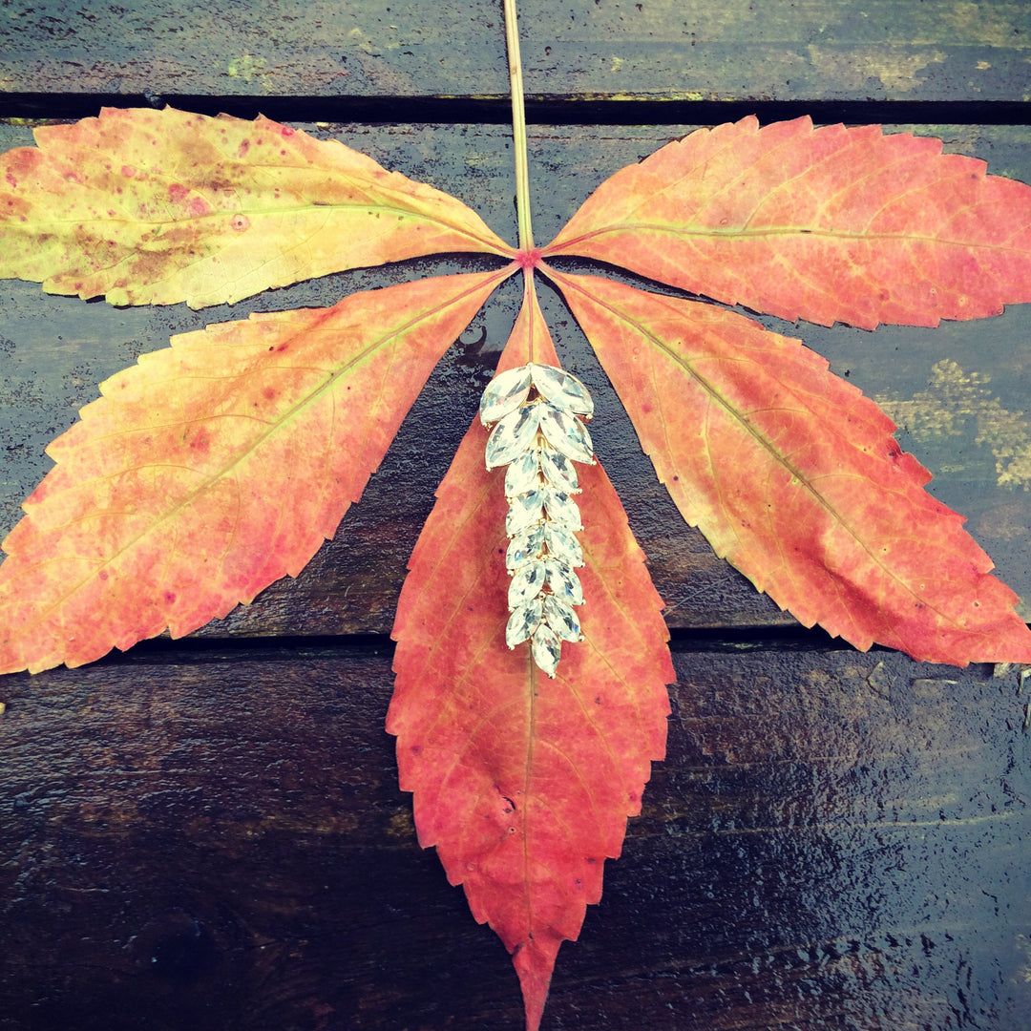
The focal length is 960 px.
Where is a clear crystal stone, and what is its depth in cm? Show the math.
Pixel: (562, 389)
Endpoints: (530, 366), (593, 411)
Apparent size = sqrt((593 - 530)**2 + (411 - 366)**2) = 77 px
Real size ~ 1.2 cm
Depth = focal length * real size / apparent size = 960 * 1.2 / 77 = 15.0 cm
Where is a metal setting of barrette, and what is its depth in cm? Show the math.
Pixel: (541, 499)
Endpoints: (532, 363), (551, 675)
Apparent size = sqrt((551 - 532)**2 + (675 - 363)**2) = 313 px
Real size ~ 4.8 cm
Depth = focal length * real size / apparent size = 960 * 4.8 / 313 = 14.7 cm
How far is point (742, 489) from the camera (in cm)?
16.0
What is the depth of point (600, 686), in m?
0.16
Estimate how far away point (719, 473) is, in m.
0.16
